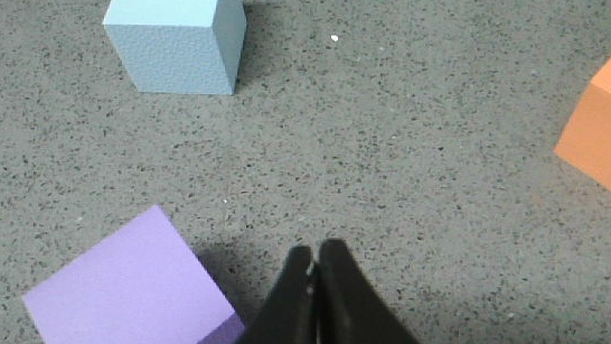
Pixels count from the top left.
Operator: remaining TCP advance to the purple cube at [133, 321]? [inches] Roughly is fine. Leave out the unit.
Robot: 3
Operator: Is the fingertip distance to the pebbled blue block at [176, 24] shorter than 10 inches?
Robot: Yes.
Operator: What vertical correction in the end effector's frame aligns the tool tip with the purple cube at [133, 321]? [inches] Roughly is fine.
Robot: 3 down
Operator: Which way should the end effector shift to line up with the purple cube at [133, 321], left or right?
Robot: left
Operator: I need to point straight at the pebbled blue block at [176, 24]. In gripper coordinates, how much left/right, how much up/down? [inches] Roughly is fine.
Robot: 3 to the left, then 1 up
